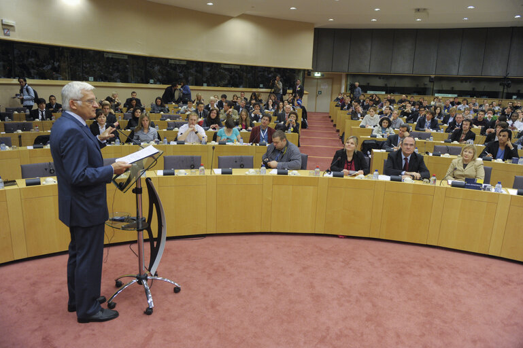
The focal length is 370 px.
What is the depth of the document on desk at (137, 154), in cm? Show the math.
Endpoints: (116, 162), (153, 146)
Physical span ≈ 29.4 cm
Span in the image = √((153 - 116)² + (162 - 146)²) = 40 px
Depth = focal length × physical span / span in the image = 370 × 29.4 / 40 = 271.9 cm
